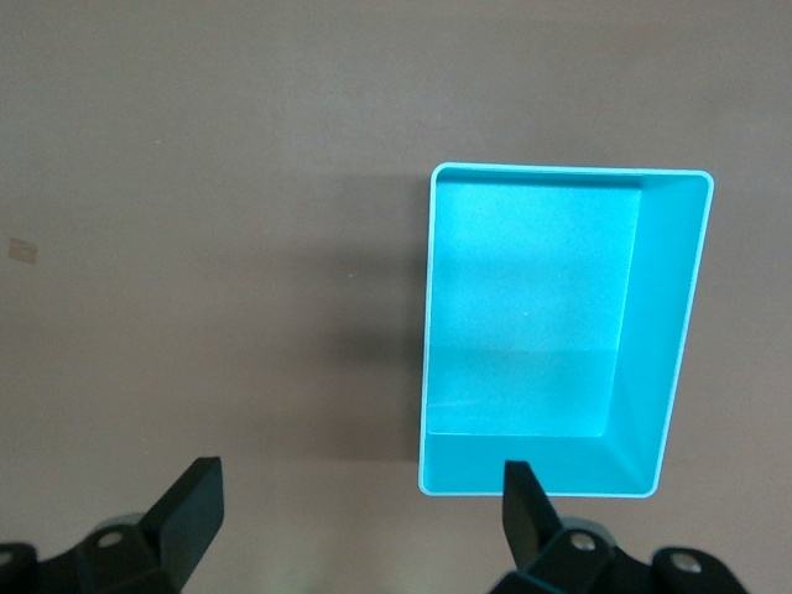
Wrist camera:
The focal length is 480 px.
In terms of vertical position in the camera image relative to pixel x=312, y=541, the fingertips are further up.
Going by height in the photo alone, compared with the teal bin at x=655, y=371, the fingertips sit lower.
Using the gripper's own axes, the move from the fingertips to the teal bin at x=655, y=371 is 26.9 cm right, 4.9 cm down and 30.4 cm forward.
